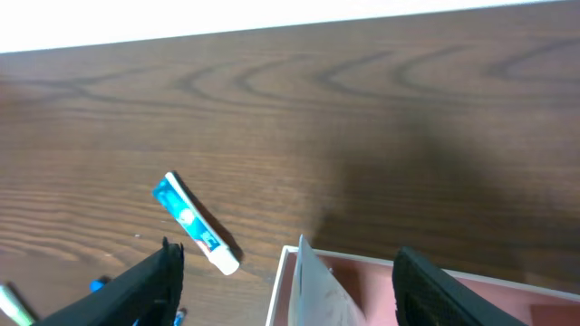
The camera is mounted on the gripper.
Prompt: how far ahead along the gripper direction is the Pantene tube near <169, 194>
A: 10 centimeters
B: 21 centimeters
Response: B: 21 centimeters

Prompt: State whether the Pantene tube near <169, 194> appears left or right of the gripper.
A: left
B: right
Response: A: left

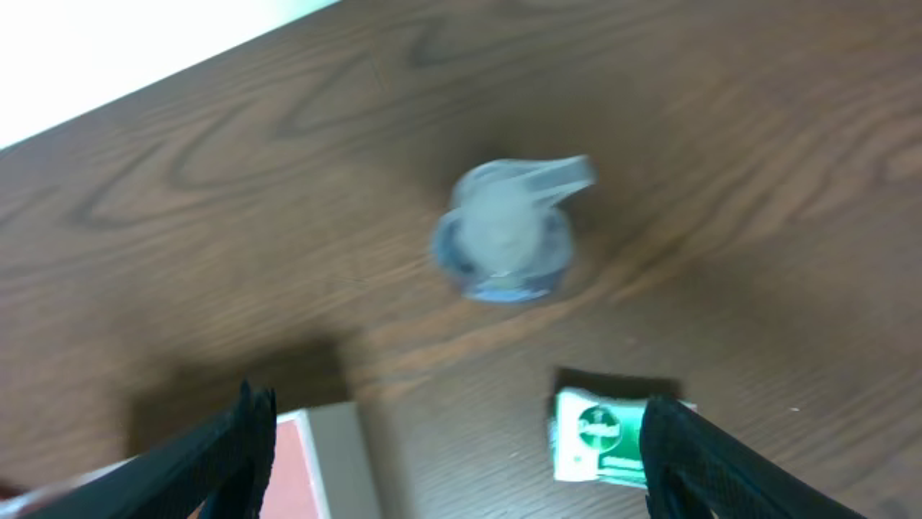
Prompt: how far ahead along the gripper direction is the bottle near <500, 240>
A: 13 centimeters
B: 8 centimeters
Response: A: 13 centimeters

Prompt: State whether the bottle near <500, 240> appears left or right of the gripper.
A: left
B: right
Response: B: right

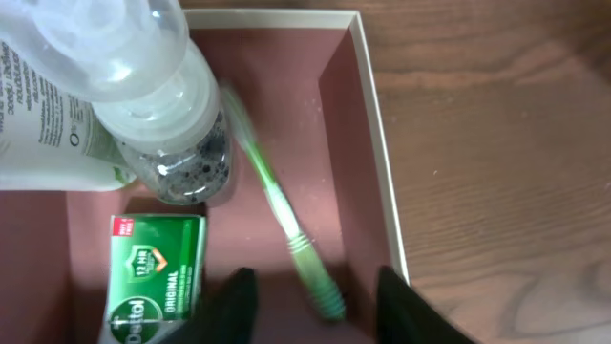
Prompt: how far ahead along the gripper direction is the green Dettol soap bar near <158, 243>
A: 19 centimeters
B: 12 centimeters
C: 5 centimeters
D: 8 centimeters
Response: D: 8 centimeters

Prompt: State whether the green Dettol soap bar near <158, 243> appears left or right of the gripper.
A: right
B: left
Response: B: left

